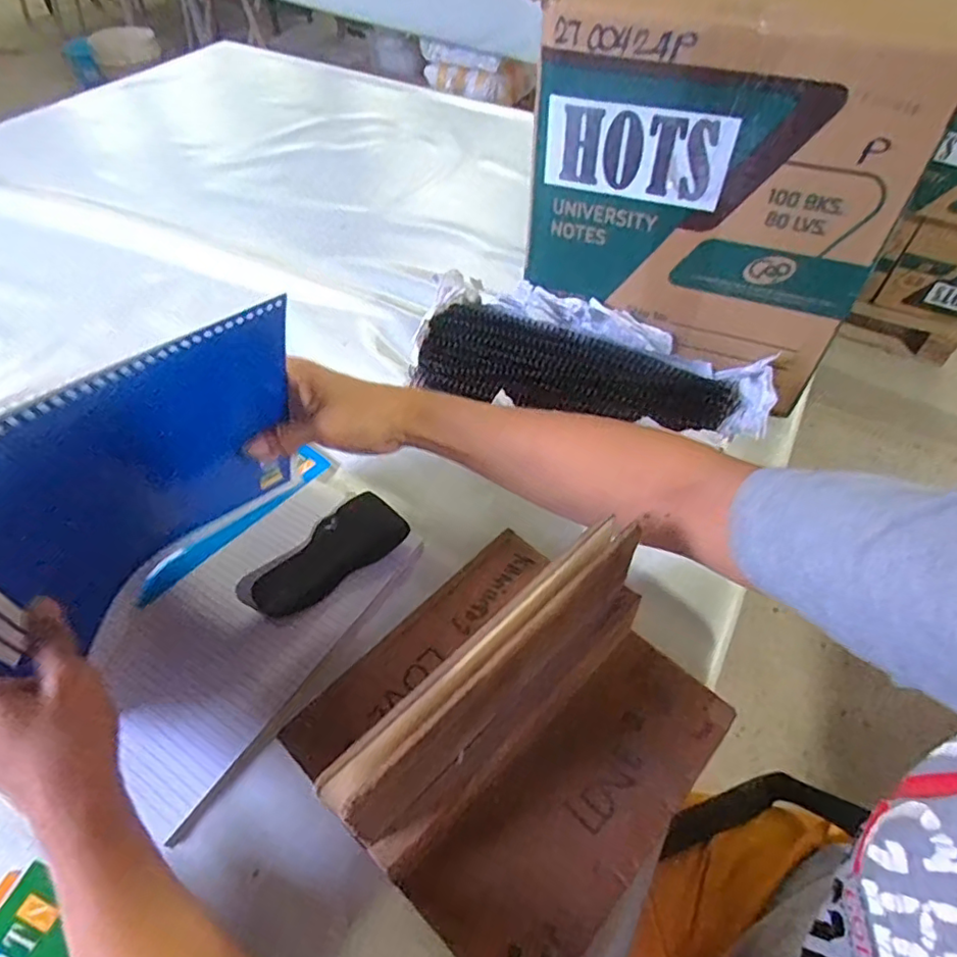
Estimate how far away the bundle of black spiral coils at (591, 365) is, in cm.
54.9
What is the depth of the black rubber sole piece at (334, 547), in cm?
45.7
